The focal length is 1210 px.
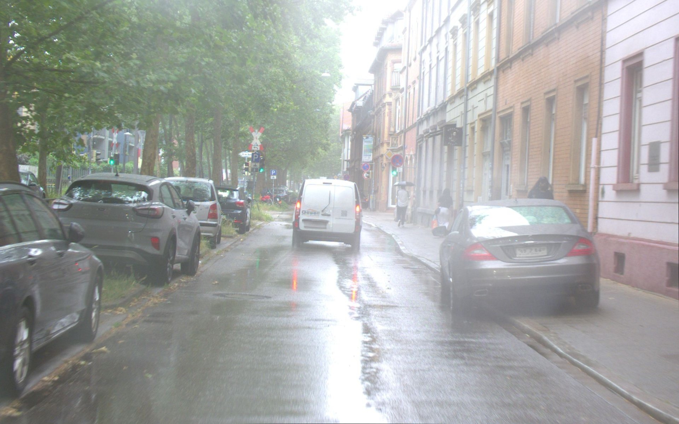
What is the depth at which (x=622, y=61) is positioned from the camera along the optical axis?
20015mm

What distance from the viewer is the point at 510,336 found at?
45.7ft

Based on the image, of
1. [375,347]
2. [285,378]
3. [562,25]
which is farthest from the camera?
[562,25]

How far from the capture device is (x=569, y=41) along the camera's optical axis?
24.3 meters

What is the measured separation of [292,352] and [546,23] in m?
17.6

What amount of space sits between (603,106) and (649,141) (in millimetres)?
2452

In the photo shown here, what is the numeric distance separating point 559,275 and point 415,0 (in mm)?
53942

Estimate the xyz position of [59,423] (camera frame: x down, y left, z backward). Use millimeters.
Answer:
(1295, 1677, -7323)

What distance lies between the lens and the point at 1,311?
749cm

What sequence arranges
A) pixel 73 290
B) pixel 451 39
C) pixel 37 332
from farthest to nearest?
pixel 451 39, pixel 37 332, pixel 73 290

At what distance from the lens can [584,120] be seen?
2273 cm

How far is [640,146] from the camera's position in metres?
19.1

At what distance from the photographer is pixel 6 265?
7.53 meters

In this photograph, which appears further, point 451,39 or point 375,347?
point 451,39

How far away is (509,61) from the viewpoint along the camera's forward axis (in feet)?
105

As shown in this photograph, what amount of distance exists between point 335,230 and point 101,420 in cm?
2249

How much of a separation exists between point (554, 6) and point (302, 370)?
58.5ft

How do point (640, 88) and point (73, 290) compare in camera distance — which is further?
point (640, 88)

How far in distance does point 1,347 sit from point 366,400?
2.69 metres

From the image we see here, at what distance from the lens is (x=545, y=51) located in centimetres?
2692

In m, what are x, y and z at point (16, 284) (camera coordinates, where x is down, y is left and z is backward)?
(0.47, 1.96, -7.42)

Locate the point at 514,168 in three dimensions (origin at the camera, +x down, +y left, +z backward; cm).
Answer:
(-105, -467, -3203)

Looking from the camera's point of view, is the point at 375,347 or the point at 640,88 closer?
the point at 375,347
